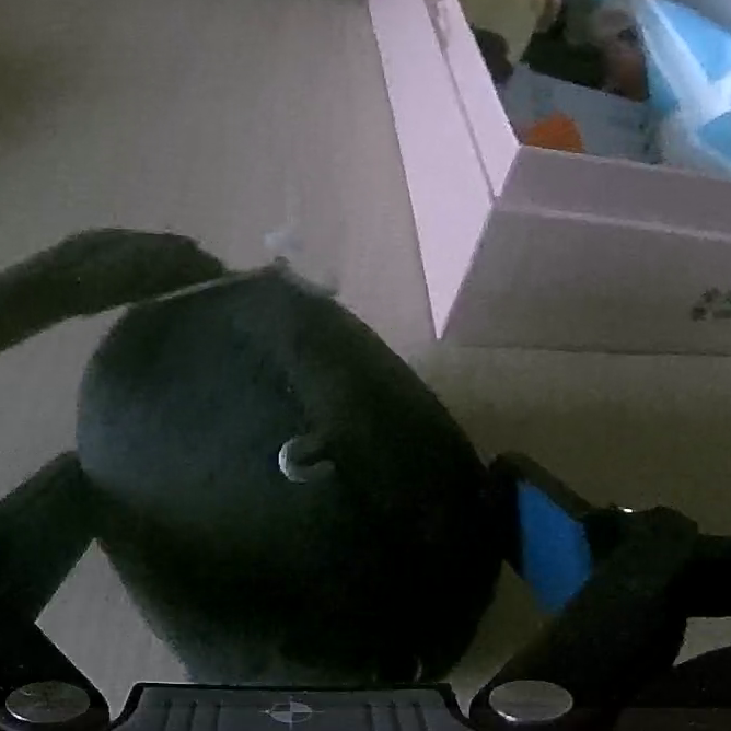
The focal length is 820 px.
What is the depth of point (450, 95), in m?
0.236
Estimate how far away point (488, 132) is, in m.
0.202
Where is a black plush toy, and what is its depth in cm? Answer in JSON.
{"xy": [288, 503], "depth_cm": 12.1}
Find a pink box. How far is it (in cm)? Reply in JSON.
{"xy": [537, 247], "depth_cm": 20.3}
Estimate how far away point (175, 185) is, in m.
0.263
